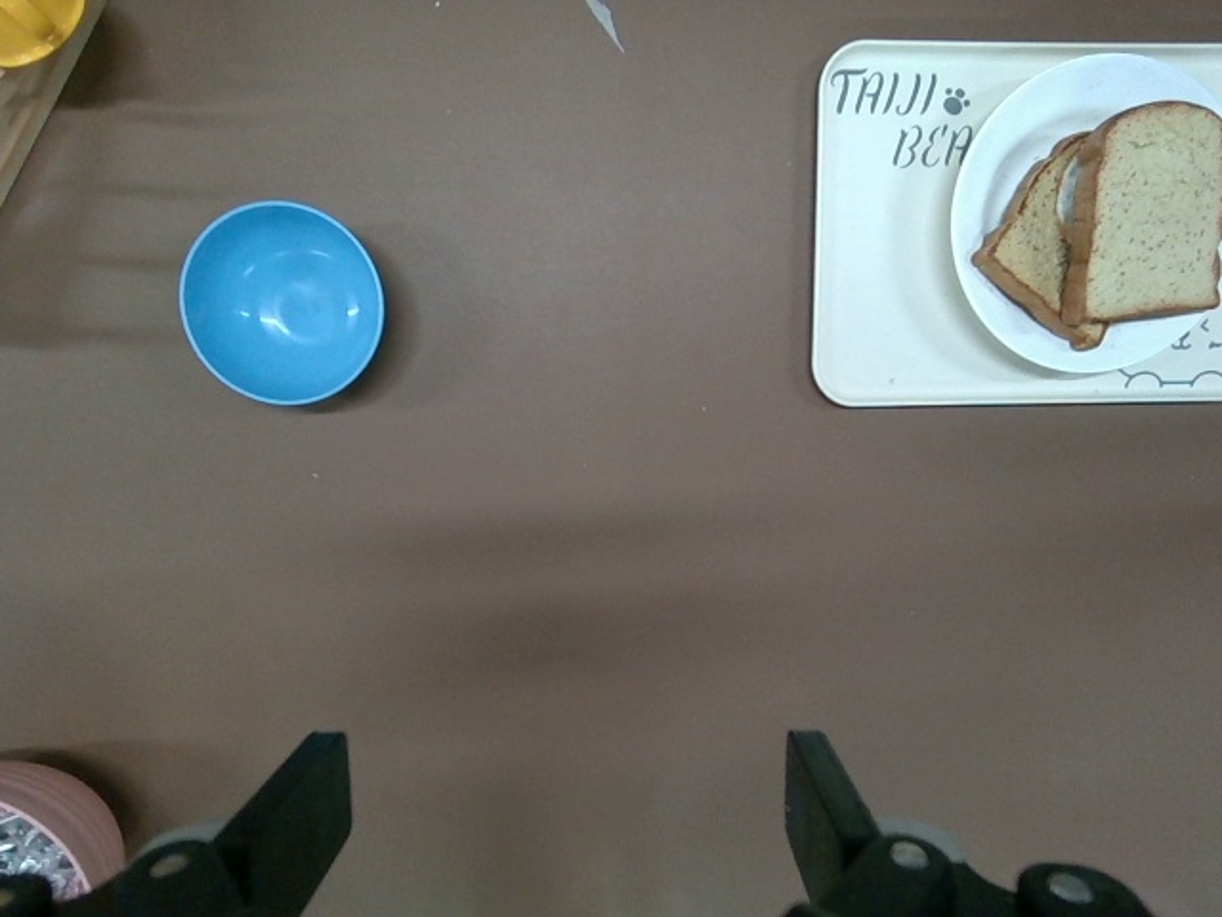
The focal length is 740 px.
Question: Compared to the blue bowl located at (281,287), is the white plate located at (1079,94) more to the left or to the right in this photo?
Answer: right

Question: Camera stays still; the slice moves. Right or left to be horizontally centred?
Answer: left

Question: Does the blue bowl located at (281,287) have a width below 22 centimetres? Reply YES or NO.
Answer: YES

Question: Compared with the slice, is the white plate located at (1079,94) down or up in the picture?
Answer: up

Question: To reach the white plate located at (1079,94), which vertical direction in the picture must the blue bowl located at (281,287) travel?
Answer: up

